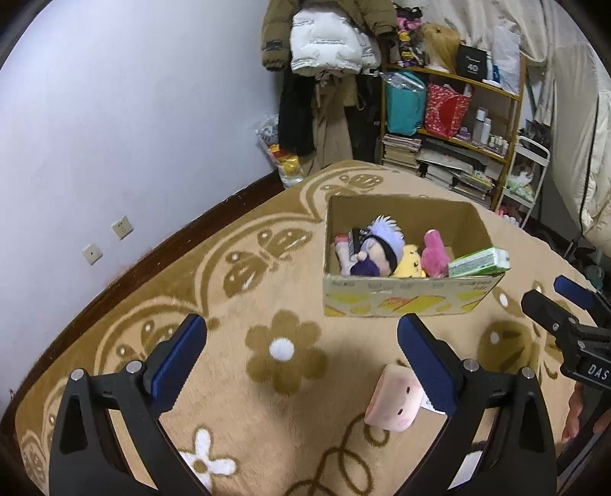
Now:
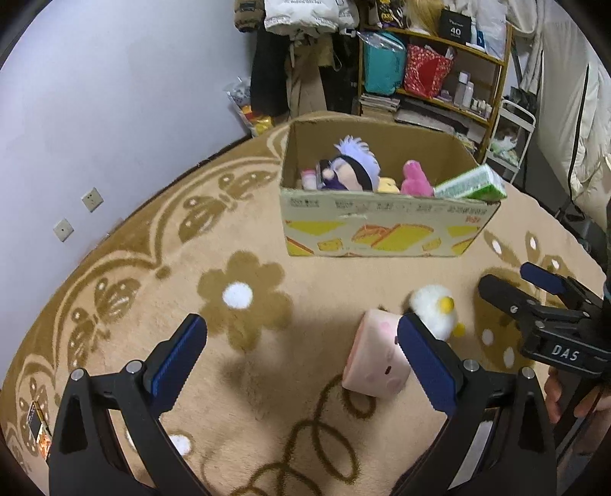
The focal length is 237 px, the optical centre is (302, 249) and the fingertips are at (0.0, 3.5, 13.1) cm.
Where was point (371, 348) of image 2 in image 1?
[389, 395]
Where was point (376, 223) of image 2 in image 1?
[399, 296]
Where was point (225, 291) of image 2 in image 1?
[271, 345]
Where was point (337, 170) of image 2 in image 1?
[369, 249]
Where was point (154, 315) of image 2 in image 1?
[207, 362]
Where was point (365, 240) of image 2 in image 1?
[389, 306]
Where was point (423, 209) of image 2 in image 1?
[437, 286]
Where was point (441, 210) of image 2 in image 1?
[453, 285]
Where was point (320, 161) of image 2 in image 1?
[353, 229]
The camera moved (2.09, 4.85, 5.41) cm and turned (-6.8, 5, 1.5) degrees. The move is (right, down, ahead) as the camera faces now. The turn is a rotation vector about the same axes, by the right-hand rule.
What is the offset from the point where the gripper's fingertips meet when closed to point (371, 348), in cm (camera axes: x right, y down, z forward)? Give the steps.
Match in image 1: (389, 395)
Lens distortion: too large to triangulate
Depth: about 17.2 cm
Right of the camera: about 5.6 cm
Down from the camera: about 8.0 cm
Offset = (right, down, depth) - fingertips = (5.6, 8.0, 17.2) - (0.0, 3.5, 13.1) = (5.6, 4.5, 4.1) cm
Between the fingers? no
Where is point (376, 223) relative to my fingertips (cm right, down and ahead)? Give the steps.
Match in image 1: (399, 296)
Lens distortion: too large to triangulate
Depth: about 22.9 cm
Right of the camera: about 7.4 cm
Down from the camera: about -2.6 cm
Offset = (right, down, depth) - fingertips = (7.4, -2.6, 22.9) - (0.0, 3.5, 13.1) = (7.4, -6.1, 9.8) cm
Between the fingers? no
